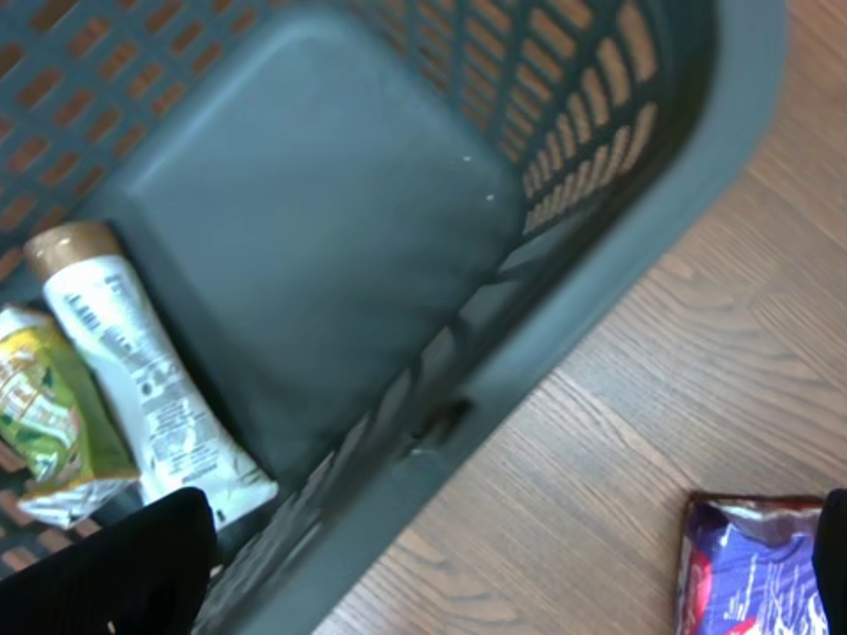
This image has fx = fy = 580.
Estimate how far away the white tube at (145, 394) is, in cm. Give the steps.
True size ≈ 20.7 cm
Endpoints: (40, 236), (231, 523)
Size in pixels = sqrt((231 - 40)^2 + (523 - 236)^2) = 345 px
Depth = focal length * true size / size in pixels = 580 * 20.7 / 345 = 34.8 cm
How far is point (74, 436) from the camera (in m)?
0.34
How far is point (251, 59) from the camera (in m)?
0.39
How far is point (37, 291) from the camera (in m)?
0.38
